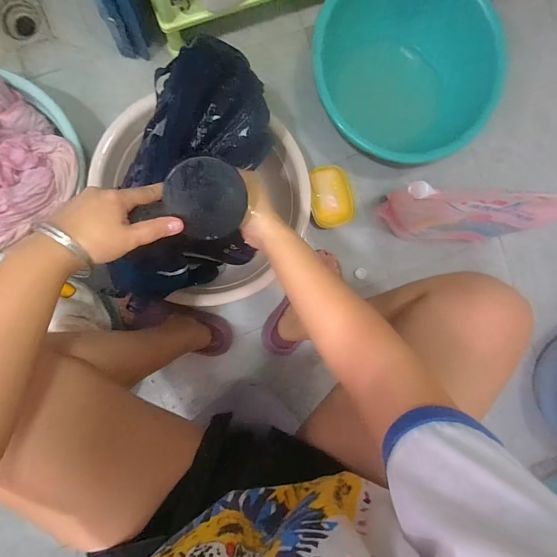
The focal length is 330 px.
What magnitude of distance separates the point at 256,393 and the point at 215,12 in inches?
29.00

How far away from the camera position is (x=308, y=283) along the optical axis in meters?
0.36

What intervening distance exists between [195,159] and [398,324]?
32.4cm

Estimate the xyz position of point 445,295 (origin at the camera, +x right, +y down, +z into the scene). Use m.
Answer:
(0.207, 0.021, 0.407)

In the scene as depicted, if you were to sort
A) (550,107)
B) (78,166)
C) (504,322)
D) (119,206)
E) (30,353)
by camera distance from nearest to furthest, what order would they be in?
(30,353) → (119,206) → (504,322) → (78,166) → (550,107)

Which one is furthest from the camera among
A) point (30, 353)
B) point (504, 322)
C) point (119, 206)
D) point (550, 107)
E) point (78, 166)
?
point (550, 107)

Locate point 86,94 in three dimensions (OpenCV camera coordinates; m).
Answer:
(-0.402, -0.384, 0.686)

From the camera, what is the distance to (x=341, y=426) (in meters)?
0.48

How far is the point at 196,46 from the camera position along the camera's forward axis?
0.44 metres

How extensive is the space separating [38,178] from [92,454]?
1.484 ft

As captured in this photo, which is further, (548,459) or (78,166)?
(548,459)

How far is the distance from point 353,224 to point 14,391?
2.163 feet

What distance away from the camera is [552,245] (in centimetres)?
84.6

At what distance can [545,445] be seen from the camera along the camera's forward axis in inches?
33.30

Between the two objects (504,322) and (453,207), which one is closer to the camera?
(504,322)

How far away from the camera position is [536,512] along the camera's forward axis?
18.7 centimetres

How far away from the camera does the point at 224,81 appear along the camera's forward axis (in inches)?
18.02

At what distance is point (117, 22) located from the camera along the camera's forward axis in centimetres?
60.5

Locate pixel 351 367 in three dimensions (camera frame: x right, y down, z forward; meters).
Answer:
(0.074, 0.090, 0.332)

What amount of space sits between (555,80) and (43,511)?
49.96 inches

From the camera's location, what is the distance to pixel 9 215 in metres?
0.53

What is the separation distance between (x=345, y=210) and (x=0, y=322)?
64.2 centimetres

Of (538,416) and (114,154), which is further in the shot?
(538,416)
